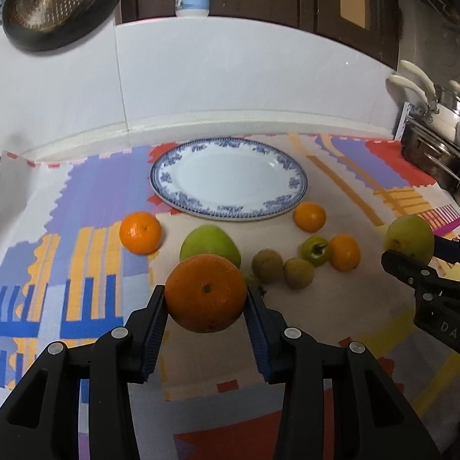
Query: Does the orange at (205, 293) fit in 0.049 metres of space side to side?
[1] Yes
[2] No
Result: 1
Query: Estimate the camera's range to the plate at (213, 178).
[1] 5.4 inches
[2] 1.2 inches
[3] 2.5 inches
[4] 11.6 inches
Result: 4
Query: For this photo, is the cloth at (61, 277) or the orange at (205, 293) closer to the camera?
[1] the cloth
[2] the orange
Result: 2
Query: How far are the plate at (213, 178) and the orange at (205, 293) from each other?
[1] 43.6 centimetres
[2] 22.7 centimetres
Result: 2
